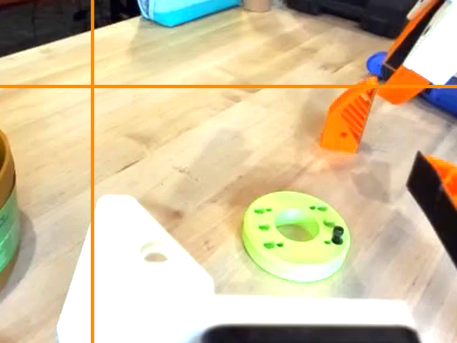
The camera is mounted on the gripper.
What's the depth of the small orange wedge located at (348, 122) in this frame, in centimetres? 46.8
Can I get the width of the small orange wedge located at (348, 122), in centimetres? 4.1
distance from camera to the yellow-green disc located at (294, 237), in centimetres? 36.9
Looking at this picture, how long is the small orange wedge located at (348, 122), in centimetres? 8.1
